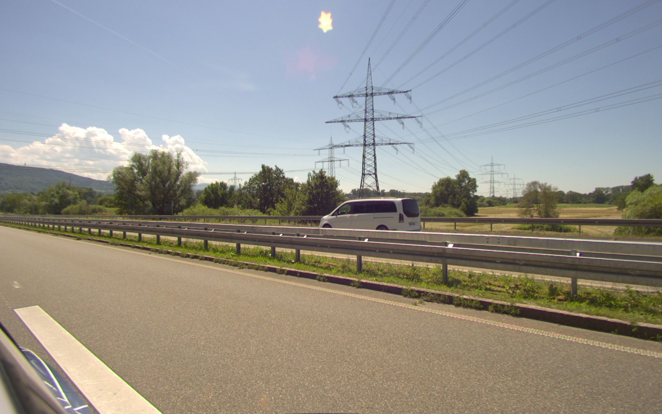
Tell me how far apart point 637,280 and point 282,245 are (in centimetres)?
682

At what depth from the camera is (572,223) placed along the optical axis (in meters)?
16.5

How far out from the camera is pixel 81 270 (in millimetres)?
8824

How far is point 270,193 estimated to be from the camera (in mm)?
73213

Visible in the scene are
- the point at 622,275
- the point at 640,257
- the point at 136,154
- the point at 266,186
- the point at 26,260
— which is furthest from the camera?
the point at 136,154

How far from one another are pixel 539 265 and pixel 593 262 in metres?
0.65

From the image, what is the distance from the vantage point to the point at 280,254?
10332 mm

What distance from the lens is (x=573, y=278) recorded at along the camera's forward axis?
508 centimetres

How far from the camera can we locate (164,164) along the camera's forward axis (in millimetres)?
72513

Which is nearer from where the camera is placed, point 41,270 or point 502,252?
point 502,252

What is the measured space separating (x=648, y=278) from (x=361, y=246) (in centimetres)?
444

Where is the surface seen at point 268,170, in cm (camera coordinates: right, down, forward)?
(-1198, -719, 7152)

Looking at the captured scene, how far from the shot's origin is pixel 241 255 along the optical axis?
10.3 m

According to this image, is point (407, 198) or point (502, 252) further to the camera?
point (407, 198)

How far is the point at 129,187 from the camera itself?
74.1 metres

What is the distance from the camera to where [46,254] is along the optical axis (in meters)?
12.6

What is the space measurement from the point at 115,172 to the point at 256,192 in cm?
2832

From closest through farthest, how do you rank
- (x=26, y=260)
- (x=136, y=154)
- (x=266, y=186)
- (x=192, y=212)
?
(x=26, y=260)
(x=192, y=212)
(x=266, y=186)
(x=136, y=154)

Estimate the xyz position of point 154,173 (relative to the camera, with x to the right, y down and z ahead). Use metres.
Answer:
(-34.81, -6.46, 69.83)

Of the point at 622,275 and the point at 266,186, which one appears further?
the point at 266,186

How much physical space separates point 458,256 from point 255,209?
6622 cm

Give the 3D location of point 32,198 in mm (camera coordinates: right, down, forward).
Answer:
(-29339, -736, 34386)

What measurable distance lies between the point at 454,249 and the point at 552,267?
4.72 ft
